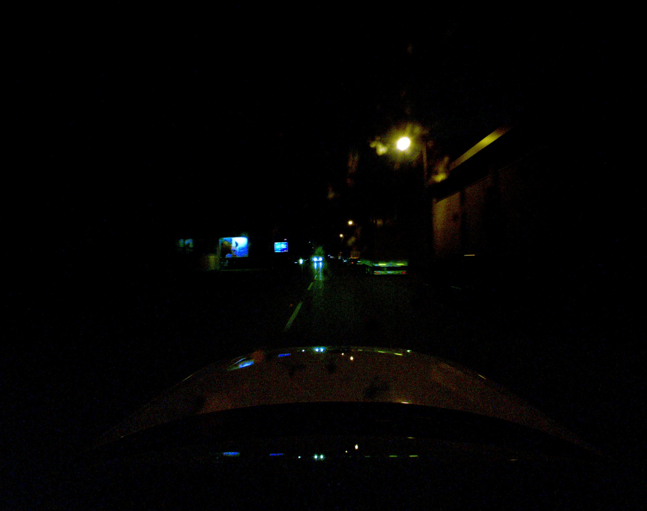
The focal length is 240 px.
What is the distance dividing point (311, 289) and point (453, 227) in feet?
43.9

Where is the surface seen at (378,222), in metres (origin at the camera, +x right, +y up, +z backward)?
(9.41, 5.78, -44.98)

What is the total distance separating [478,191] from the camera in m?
15.4

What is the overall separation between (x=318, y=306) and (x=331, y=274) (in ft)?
42.4

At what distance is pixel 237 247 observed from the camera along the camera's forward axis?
31.6m

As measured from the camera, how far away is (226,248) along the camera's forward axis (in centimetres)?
3156

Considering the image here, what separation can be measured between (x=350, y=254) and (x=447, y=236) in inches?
580

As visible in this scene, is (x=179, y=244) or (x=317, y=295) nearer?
(x=317, y=295)

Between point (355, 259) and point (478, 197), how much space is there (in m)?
21.6

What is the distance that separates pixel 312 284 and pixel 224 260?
25907 mm

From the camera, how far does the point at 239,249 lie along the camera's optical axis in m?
31.5

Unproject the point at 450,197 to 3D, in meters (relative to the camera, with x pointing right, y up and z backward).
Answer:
(9.56, 4.34, -18.86)

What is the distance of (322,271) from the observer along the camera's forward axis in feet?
80.2

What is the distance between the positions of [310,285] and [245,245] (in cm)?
2157

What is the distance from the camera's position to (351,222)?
60.4 meters

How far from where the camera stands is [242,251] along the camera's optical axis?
104ft

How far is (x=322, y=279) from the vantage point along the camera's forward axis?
15.4m

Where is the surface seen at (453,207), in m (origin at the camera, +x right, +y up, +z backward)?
(9.60, 3.53, -18.52)

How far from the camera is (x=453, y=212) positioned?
60.9ft
